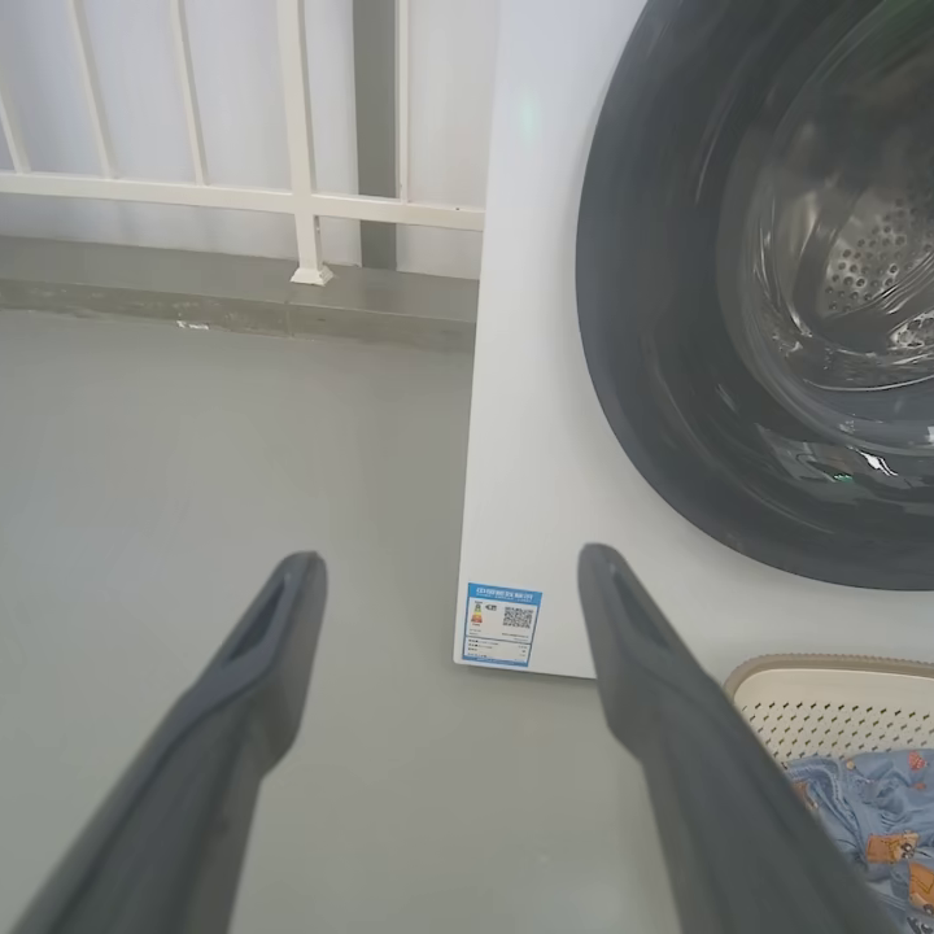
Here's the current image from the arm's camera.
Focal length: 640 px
Determine whether the blue label sticker at pixel (502, 607) is wider than 4 centimeters. (Y/N)
Y.
From the blue label sticker at pixel (502, 607), how far is the basket at pixel (830, 705) in centimeters?
Estimated: 27.7 centimeters.
